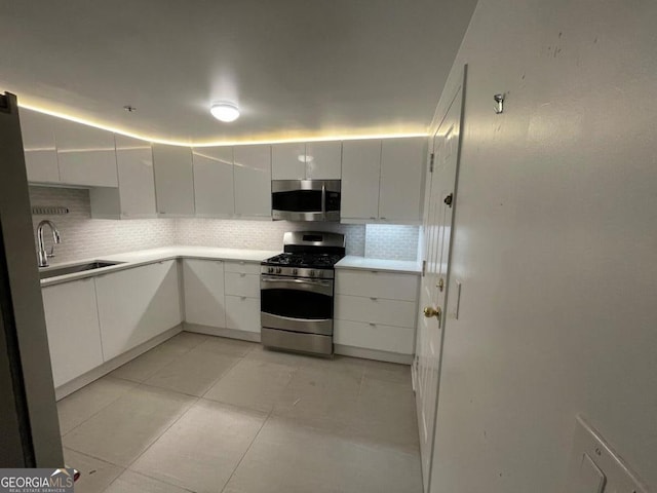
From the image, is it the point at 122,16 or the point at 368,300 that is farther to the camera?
the point at 368,300

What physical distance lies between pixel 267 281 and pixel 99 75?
6.64 feet

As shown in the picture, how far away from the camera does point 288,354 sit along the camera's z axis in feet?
9.47

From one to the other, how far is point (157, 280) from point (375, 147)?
2.70 m

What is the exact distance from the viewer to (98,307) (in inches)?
91.3

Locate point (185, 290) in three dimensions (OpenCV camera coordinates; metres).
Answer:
(-1.73, 0.53, 3.23)

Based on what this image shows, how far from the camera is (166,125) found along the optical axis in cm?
255

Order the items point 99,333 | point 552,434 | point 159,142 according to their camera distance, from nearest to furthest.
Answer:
point 552,434 → point 99,333 → point 159,142

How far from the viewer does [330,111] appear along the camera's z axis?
2113mm

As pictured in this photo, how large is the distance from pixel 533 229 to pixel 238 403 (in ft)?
7.65

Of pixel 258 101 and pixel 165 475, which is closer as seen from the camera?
pixel 165 475

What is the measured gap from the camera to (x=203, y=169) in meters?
3.23

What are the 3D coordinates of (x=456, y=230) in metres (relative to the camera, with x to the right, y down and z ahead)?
(0.52, -0.06, 1.08)

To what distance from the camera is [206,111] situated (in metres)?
2.14

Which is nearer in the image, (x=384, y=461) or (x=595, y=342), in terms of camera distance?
(x=595, y=342)

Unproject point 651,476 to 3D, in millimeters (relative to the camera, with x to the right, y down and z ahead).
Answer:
(324, 230, 269)

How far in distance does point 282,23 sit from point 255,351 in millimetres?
2825

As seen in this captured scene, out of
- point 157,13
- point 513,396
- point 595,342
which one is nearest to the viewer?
point 595,342

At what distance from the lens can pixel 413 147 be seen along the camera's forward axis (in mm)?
2602

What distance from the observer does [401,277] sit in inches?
101

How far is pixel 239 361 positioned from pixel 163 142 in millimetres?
2681

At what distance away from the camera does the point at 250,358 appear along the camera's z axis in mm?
2779

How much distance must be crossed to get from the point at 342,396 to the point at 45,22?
2.77 metres
